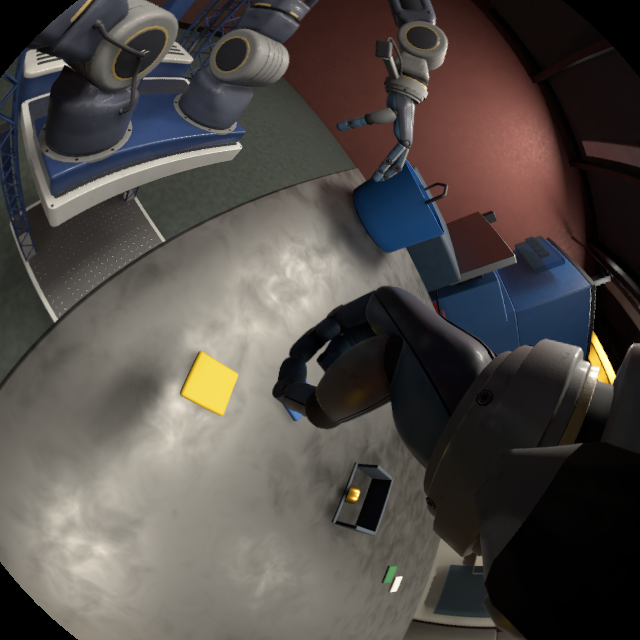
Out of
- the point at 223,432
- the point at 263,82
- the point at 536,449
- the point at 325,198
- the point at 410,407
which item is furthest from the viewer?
the point at 325,198

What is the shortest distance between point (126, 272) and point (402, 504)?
79.9 centimetres

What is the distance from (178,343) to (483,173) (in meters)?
4.794

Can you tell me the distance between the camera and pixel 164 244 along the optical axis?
25.7 cm

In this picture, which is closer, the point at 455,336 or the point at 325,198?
the point at 455,336

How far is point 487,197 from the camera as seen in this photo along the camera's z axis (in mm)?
3196

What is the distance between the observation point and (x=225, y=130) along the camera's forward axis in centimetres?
36.8

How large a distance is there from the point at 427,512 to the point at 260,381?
0.860 m

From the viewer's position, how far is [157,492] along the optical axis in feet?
0.558

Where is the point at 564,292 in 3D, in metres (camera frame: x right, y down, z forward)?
(2.821, -0.317, 1.754)

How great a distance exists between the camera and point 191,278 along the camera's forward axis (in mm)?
279

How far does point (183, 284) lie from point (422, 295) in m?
1.087

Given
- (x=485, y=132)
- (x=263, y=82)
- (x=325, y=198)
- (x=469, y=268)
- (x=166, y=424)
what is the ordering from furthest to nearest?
(x=485, y=132) > (x=469, y=268) > (x=325, y=198) > (x=263, y=82) > (x=166, y=424)

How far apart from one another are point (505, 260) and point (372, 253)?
105.5 cm

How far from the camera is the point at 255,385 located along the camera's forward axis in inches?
12.34

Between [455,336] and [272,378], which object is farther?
[272,378]

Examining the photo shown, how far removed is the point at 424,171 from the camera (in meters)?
3.428

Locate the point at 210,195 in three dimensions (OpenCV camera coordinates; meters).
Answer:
(-0.718, -0.816, 1.328)

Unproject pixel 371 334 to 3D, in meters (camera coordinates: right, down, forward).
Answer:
(0.030, 0.008, 0.138)

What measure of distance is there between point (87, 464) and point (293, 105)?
4.454 meters

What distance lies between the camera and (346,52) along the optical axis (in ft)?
7.692

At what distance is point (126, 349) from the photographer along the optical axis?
0.647ft

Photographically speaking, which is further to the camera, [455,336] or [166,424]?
[166,424]
